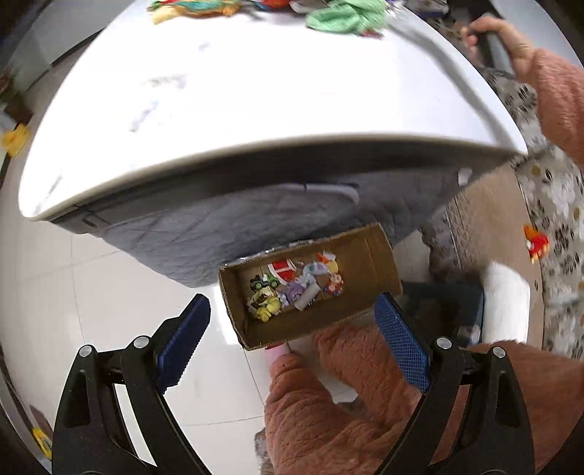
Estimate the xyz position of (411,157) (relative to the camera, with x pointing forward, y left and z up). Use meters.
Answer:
(0.201, -0.123, 0.083)

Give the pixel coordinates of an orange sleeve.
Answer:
[563,100]

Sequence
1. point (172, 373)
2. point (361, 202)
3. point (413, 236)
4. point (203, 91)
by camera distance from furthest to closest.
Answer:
point (413, 236)
point (361, 202)
point (203, 91)
point (172, 373)

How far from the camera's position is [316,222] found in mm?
371

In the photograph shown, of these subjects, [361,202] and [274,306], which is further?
[274,306]

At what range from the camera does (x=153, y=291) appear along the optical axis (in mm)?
735

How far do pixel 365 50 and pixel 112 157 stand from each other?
0.265 metres

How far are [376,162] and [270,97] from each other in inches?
4.76

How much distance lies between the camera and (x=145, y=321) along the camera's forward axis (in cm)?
69.9

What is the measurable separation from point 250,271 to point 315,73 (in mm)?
701

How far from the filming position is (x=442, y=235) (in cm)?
82.9

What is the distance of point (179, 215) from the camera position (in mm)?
211

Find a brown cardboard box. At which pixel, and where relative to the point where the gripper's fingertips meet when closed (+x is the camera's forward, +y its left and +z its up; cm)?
(369, 252), offset (47.2, -21.0, -0.8)

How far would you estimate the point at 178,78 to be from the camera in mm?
130

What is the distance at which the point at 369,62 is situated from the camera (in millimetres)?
170

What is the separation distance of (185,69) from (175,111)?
55 millimetres

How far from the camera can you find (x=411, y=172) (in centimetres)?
26.0

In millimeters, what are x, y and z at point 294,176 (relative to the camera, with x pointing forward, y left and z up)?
(196, 0, 54)
